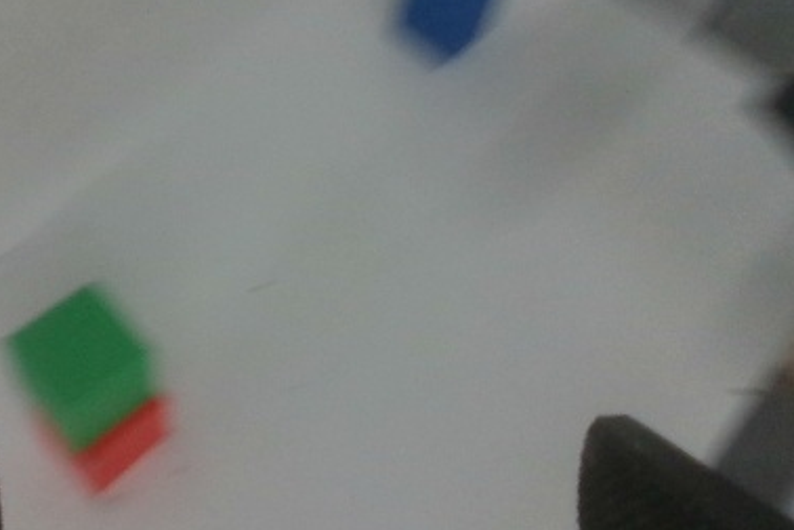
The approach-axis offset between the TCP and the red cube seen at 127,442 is 31.3 cm.
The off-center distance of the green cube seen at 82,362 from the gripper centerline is 8.2 cm left.
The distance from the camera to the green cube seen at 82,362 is 42.8 cm.
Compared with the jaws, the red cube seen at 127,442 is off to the left.
